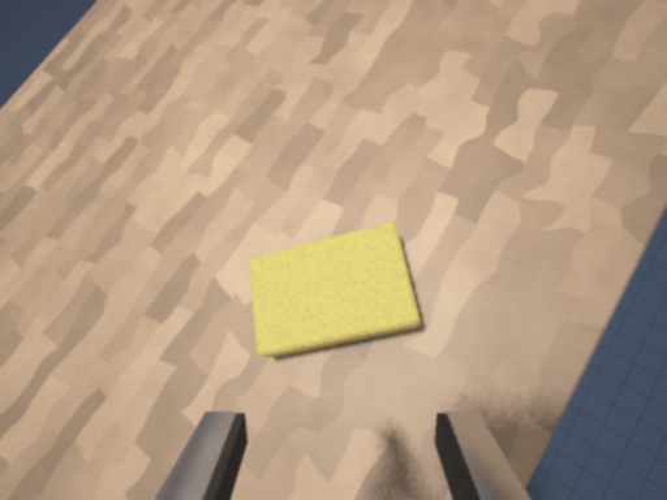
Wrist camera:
the sponge seen at (331, 292) depth (metres) ... 0.255
the spot at (486, 258) depth value (metres) ... 0.264
the spot at (31, 216) vs the spot at (51, 362) nearer ... spot at (51, 362)
depth of the spot at (240, 235) (metres) ... 0.320
larger camera distance the spot at (249, 37) or the spot at (427, 173) ... spot at (249, 37)
estimated 3D distance, the spot at (486, 258) to the sponge seen at (331, 292) (metres) ... 0.112
the spot at (51, 362) → the spot at (130, 85) length (metres) ... 0.302
